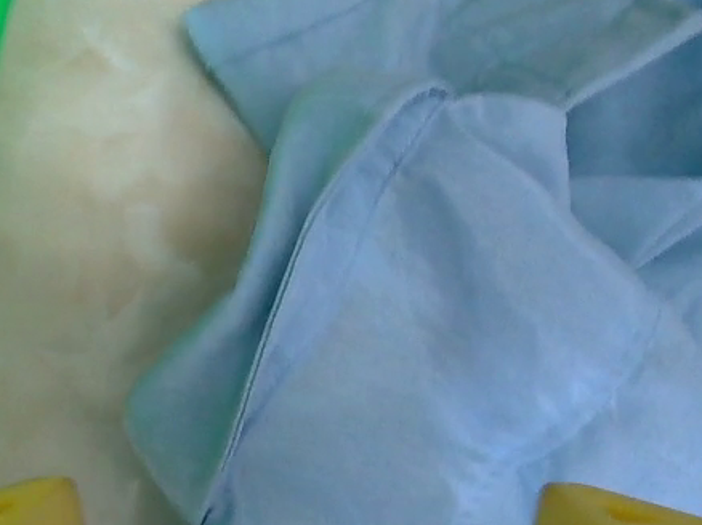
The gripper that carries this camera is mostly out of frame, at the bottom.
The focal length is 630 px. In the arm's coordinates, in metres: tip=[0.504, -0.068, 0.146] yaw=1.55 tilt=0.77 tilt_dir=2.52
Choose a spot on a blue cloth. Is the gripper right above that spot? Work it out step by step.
Blue cloth: pixel (472, 316)
Where the gripper would land: (148, 451)
Gap right in the picture ≈ 0.092 m
Gap up in the picture ≈ 0.040 m
Picture right, in the arm's axes = (cos(yaw), sin(yaw)) = (cos(1.55), sin(1.55)) = (0.021, 1.000)
Picture up, in the arm's axes = (-sin(yaw), cos(yaw)) = (-1.000, 0.021)
Move = gap right · picture right + gap up · picture up = 0.092 · (0.021, 1.000) + 0.040 · (-1.000, 0.021) = (-0.038, 0.093) m
Target = tip + move = (0.504, -0.068) + (-0.038, 0.093) = (0.466, 0.025) m
Length of the move = √((-0.038)² + 0.093²) = 0.100 m
Lined up (within 0.02 m)? 0.100 ≥ 0.02, so no
